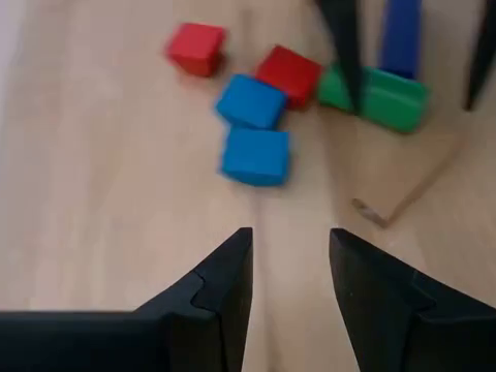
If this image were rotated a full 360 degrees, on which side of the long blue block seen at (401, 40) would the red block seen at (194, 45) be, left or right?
left
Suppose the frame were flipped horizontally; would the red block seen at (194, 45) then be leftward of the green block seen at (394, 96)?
no
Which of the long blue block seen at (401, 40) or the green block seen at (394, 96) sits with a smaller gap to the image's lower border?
the green block
